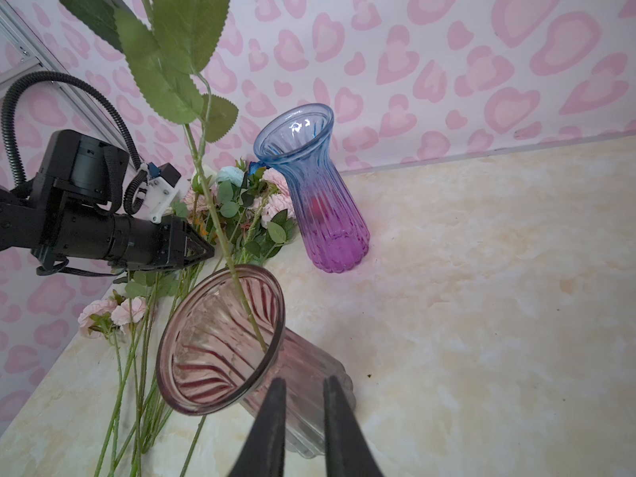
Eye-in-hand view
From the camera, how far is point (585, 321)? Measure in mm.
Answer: The camera is 297 mm from point (585, 321).
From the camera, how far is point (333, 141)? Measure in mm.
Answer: The camera is 581 mm from point (333, 141).
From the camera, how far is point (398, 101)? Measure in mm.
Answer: The camera is 492 mm from point (398, 101).
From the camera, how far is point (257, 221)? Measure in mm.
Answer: The camera is 528 mm from point (257, 221).
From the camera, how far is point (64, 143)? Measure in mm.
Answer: The camera is 252 mm from point (64, 143).
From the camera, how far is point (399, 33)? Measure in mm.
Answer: The camera is 419 mm from point (399, 33).
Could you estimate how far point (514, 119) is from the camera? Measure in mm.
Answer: Point (514, 119) sits about 470 mm away.
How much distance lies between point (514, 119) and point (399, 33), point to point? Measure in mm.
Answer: My estimate is 238 mm.
